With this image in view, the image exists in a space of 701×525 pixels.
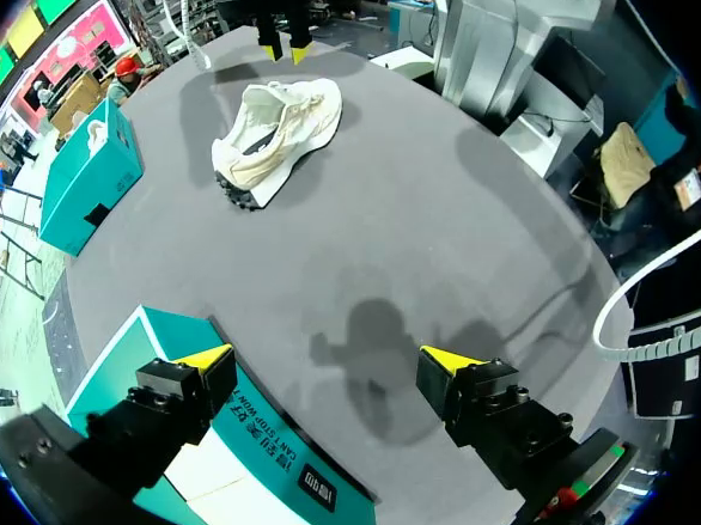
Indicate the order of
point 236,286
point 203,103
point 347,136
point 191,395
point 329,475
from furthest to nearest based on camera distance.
1. point 203,103
2. point 347,136
3. point 236,286
4. point 329,475
5. point 191,395

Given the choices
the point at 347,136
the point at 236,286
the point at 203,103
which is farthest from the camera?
the point at 203,103

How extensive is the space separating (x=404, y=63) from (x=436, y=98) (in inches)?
23.70

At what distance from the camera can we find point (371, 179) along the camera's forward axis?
38.0cm

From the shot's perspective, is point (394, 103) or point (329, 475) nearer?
point (329, 475)

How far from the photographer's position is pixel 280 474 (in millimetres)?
172

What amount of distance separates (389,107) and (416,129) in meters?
0.080

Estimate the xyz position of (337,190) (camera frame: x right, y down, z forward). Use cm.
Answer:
(-1.9, -10.9, 37.5)

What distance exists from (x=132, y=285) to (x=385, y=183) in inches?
18.99

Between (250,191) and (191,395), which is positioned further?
(250,191)

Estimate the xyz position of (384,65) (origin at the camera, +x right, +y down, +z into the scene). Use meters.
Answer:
(0.151, -0.805, 0.798)

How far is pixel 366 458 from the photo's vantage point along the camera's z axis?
26.2 centimetres

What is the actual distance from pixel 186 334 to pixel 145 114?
0.756 meters

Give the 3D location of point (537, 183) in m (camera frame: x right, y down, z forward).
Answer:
(0.371, -0.153, 0.380)

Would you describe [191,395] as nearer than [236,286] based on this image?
Yes

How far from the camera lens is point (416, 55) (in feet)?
2.737

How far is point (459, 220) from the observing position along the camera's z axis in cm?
35.8

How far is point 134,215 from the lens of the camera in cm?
37.5

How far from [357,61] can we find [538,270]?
0.616 meters

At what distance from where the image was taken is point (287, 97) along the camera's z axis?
30.4cm

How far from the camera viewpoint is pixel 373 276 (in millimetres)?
336

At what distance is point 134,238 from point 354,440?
1.702ft

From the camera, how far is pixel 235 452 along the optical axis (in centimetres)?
15.1
